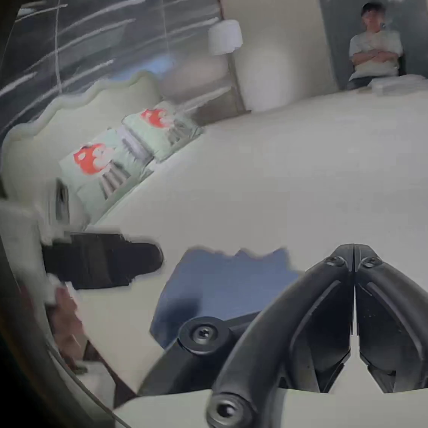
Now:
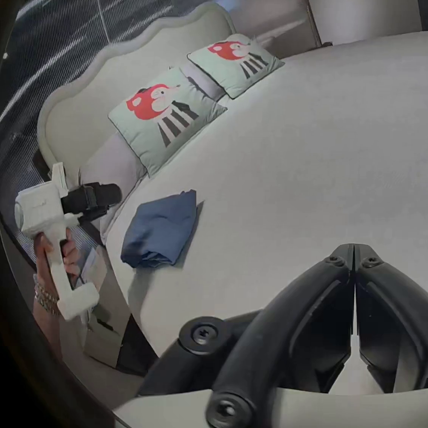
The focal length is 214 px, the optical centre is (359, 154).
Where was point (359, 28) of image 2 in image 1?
[279, 95]
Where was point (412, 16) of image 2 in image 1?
[325, 81]
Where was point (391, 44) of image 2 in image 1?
[290, 112]
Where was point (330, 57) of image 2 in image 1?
[240, 126]
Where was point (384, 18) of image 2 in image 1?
[301, 85]
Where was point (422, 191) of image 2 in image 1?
[261, 219]
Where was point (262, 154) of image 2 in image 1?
[173, 205]
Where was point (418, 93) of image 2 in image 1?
[287, 153]
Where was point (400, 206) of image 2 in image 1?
[245, 229]
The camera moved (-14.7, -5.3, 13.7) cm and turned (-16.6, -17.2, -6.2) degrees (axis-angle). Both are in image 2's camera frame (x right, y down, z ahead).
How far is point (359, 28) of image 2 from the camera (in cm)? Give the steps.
In image 1: (279, 95)
Lens distortion: too large to triangulate
Depth by eye: about 246.6 cm
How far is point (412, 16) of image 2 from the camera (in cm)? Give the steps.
In image 1: (325, 81)
Lens distortion: too large to triangulate
Depth by eye: about 222.6 cm
